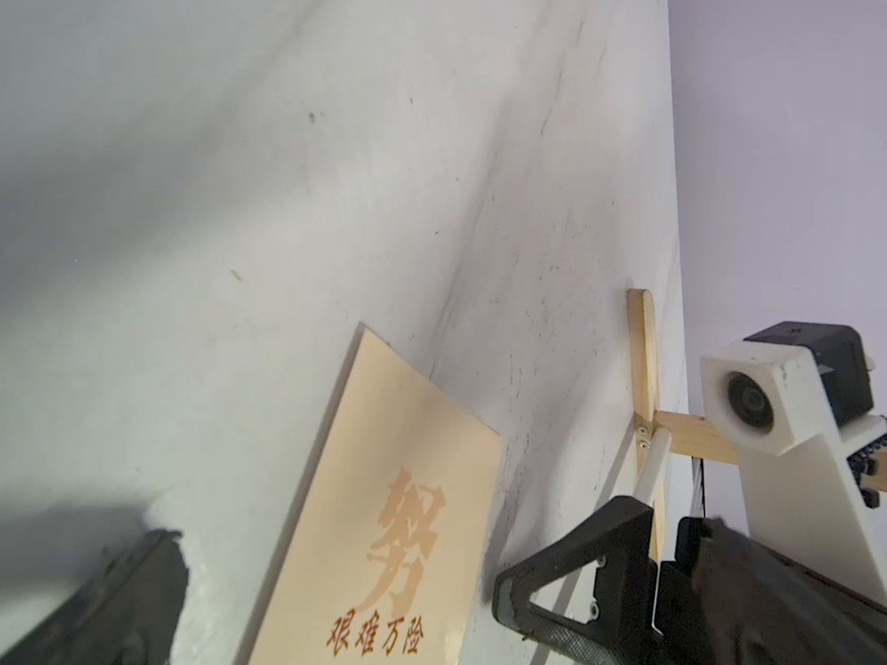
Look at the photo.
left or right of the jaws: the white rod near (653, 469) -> Right.
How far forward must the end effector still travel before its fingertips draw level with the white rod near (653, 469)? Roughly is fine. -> 20 centimeters.
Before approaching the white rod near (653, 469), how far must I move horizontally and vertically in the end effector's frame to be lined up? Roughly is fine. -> 14 centimeters right; 19 centimeters down.
